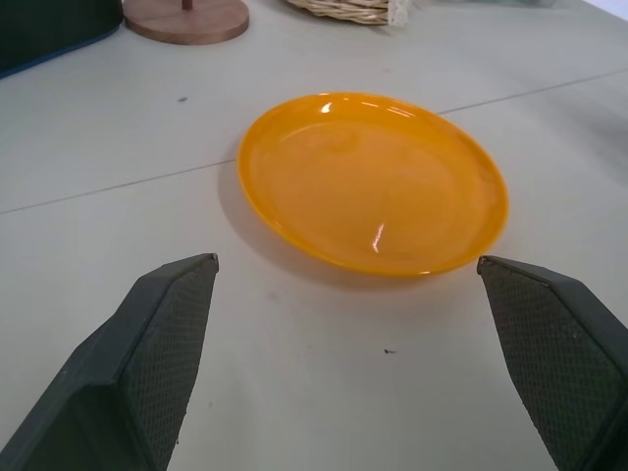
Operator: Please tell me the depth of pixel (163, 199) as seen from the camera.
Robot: 26.3 cm.
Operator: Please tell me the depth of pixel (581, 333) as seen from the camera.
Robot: 6.6 cm.
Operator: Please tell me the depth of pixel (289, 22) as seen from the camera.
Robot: 49.5 cm.
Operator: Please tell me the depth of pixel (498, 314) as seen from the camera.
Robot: 9.5 cm.
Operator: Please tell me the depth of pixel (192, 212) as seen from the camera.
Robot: 25.7 cm.
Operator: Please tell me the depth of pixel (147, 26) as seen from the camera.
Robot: 41.4 cm.
